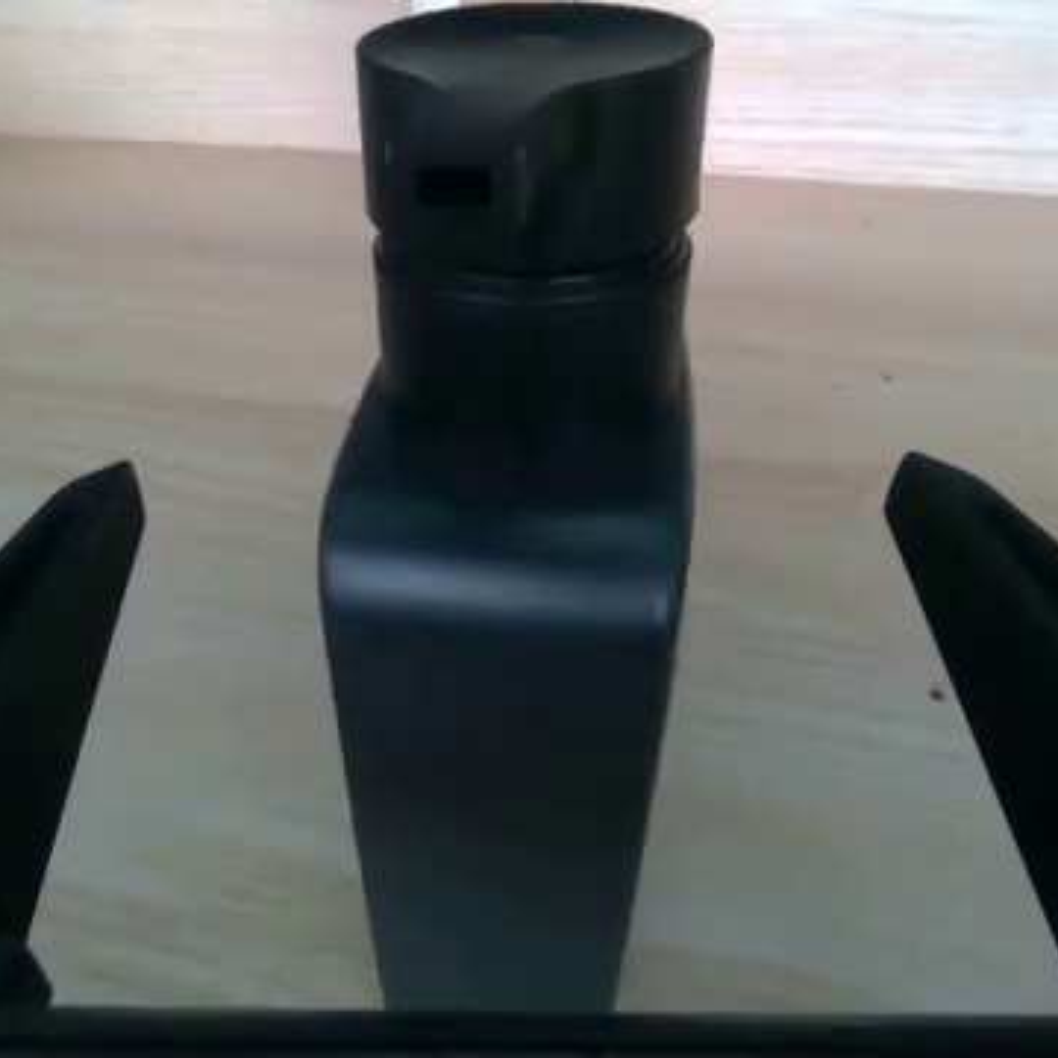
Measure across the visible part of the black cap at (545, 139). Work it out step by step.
Physical size ≈ 2.8 cm
Endpoints: (362, 139), (700, 139)
Size in pixels = 700 - 362 = 338 px
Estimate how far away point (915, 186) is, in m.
0.40
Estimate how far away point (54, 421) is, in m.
0.30
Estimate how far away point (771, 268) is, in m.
0.35
